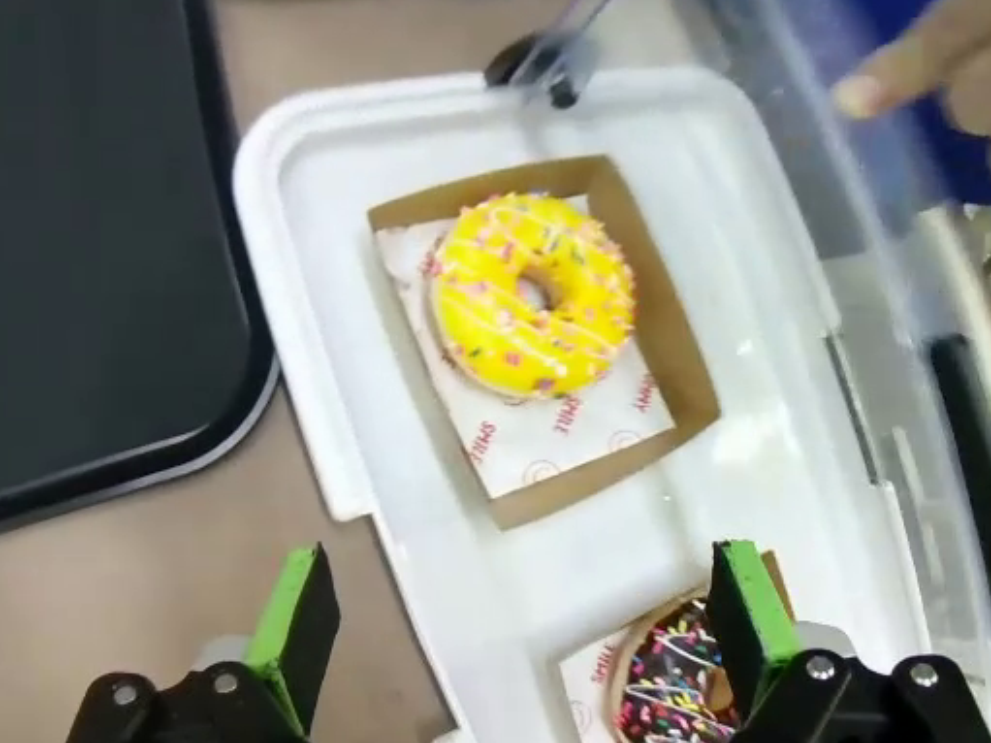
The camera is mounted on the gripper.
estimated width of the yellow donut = 9.0 centimetres
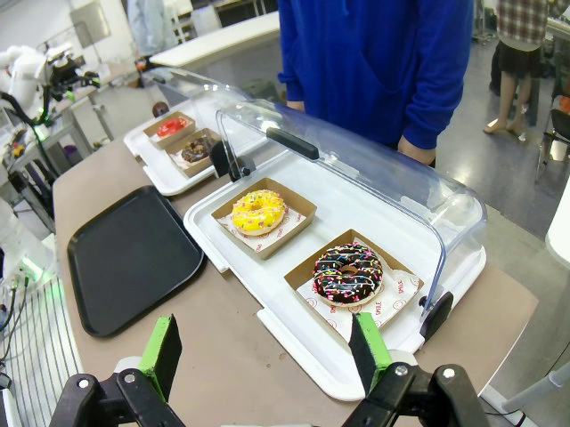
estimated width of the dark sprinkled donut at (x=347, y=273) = 9.3 centimetres
